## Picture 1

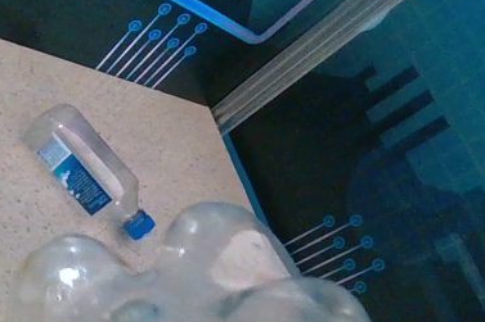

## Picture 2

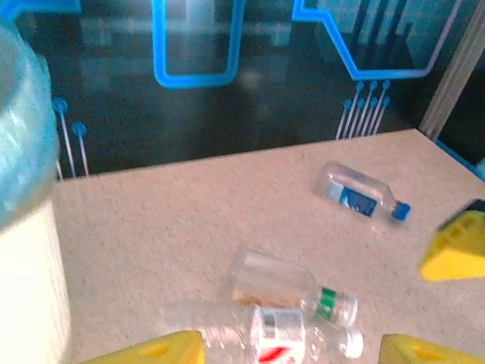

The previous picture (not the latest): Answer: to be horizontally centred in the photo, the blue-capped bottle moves right.
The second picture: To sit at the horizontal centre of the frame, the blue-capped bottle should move left.
